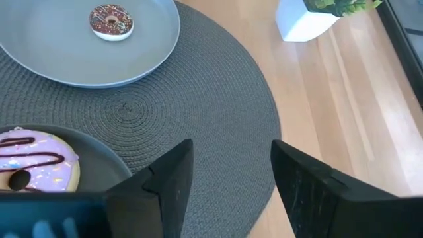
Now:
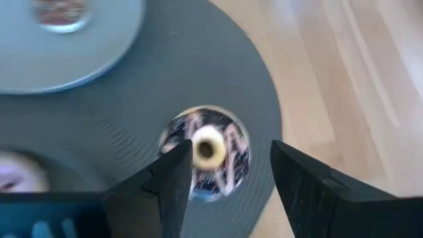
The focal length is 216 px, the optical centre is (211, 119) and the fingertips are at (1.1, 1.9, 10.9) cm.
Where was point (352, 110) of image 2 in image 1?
[338, 142]
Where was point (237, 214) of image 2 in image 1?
[238, 215]
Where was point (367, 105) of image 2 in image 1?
[349, 139]
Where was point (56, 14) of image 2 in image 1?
[107, 26]
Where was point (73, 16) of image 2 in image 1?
[121, 29]
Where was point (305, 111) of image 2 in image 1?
[300, 137]
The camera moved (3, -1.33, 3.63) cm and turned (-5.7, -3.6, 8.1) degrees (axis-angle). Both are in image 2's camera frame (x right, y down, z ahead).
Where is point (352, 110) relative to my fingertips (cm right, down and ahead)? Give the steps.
In image 1: (338, 142)
Lens distortion: small
With the camera's turn undone = (338, 142) rotated by (5.7, 3.6, -8.1) degrees = (357, 101)
Shift in y = 101 − 110 = -9 px, too small to triangulate
Depth ≈ 25.7 cm
Right of the camera ≈ 17.0 cm
Down from the camera ≈ -1.0 cm
Offset = (right, down, depth) − fingertips = (17.0, -1.0, 25.7) − (1.1, 1.9, 10.9) = (15.9, -2.9, 14.8) cm
Between the fingers? no
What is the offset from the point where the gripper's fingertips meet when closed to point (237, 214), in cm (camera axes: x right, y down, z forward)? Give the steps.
In image 1: (238, 215)
Lens distortion: small
With the camera's turn undone = (238, 215) rotated by (5.7, 3.6, -8.1) degrees = (262, 186)
Shift in y = 186 − 214 = -28 px
Pixels from centre = 186 − 119 = 67 px
Depth = (focal length × move down − pixels from centre × move ahead) / shift = (216 × (-1.33) − 67 × 3.63) / (-28) = (-287.28 − 243.21) / (-28) = -530.49 / (-28) = 18.9 cm
Right of the camera = (x − centre x) × depth / focal length = (237 − 211) × 18.9 / 216 = 2.3 cm
Down from the camera = (y − centre y) × depth / focal length = (214 − 119) × 18.9 / 216 = 8.3 cm
Offset = (right, down, depth) − fingertips = (2.3, 8.3, 18.9) − (1.1, 1.9, 10.9) = (1.2, 6.4, 8.0) cm
Between the fingers? no
